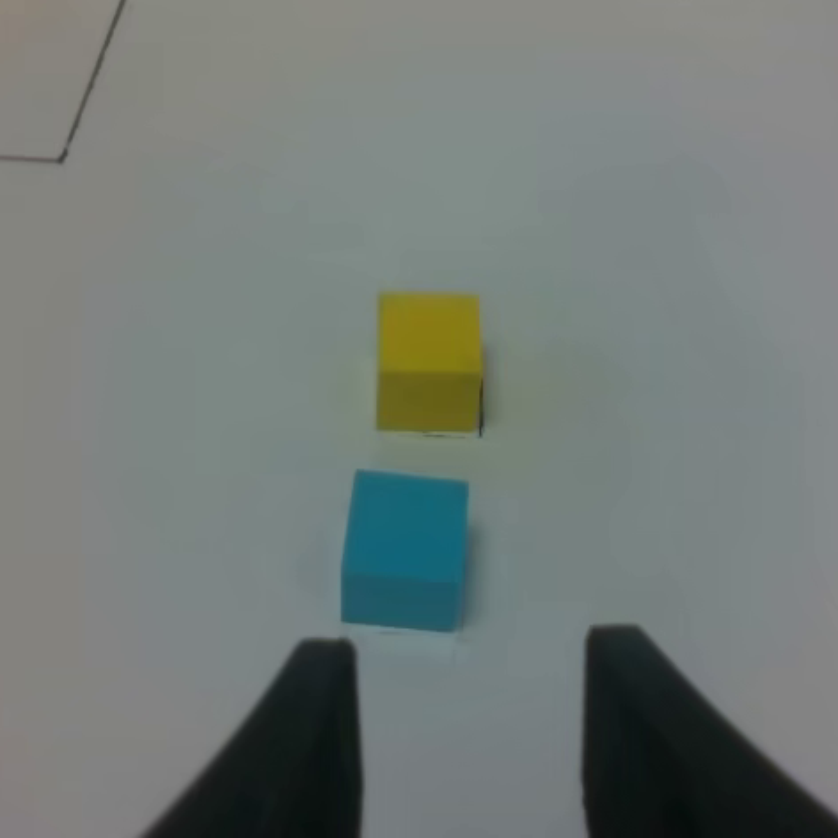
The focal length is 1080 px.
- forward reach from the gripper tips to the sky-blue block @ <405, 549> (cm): 22
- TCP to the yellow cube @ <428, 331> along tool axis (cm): 30
